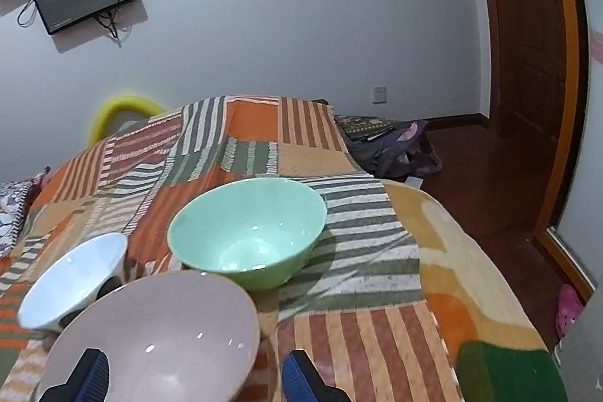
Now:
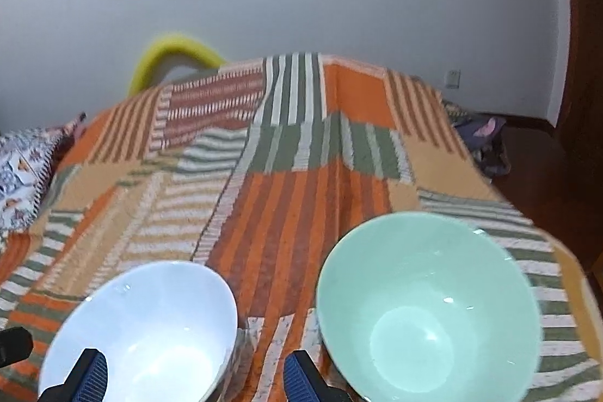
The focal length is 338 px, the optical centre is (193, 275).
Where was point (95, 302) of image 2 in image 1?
[54, 268]
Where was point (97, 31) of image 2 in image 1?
[57, 94]
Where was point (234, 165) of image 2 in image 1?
[152, 185]
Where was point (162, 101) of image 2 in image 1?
[108, 150]
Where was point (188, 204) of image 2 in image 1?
[119, 214]
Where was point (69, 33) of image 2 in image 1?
[33, 97]
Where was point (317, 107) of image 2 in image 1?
[216, 136]
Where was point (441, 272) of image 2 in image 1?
[263, 210]
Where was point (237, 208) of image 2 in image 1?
[149, 209]
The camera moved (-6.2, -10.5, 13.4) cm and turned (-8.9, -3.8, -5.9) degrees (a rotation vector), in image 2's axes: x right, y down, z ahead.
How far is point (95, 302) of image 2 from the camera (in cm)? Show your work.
Same point in image 1: (54, 268)
Lens distortion: too large to triangulate
Depth ≈ 25.3 cm
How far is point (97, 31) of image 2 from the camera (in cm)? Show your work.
Same point in image 1: (57, 94)
Lens distortion: too large to triangulate
Depth ≈ 102.4 cm
